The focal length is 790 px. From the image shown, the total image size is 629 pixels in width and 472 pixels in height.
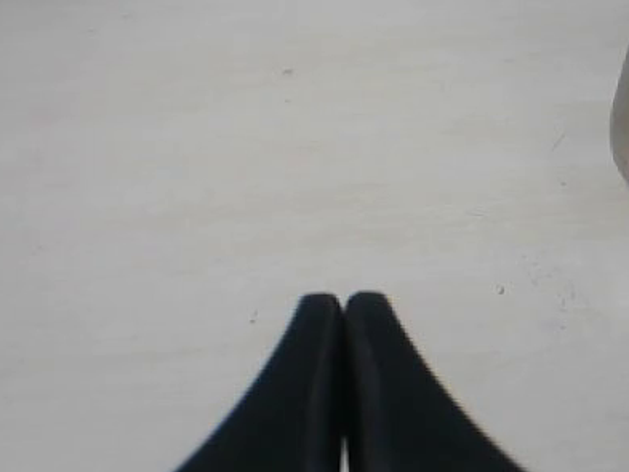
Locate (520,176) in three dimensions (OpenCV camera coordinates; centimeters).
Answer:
(11.1, -3.2, 42.2)

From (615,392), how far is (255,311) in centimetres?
15.6

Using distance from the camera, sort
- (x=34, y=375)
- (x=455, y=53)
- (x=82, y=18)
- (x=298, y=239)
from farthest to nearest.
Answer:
(x=82, y=18) → (x=455, y=53) → (x=298, y=239) → (x=34, y=375)

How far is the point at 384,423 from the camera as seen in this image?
8.3 centimetres

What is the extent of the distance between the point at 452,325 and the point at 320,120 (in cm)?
18.0

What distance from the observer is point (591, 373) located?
32.5 cm

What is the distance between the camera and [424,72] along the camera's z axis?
0.51 meters

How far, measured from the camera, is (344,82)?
0.51 meters

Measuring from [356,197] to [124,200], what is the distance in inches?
5.06

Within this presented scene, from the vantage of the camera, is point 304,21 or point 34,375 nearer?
point 34,375

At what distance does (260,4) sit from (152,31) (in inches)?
3.41

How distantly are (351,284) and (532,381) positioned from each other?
94mm

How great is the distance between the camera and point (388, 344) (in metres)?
0.10

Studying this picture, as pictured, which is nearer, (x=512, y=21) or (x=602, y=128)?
(x=602, y=128)

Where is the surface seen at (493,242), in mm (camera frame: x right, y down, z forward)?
(88, 3, 386)

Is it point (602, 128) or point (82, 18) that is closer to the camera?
point (602, 128)

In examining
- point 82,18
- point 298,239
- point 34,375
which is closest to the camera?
point 34,375

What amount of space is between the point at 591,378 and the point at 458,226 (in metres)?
0.10

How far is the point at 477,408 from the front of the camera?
31.5cm

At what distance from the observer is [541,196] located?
409mm

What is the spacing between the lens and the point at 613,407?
0.31 metres

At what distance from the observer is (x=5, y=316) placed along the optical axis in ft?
1.25

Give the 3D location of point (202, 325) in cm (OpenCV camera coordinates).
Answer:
(-5.1, 4.0, 36.7)
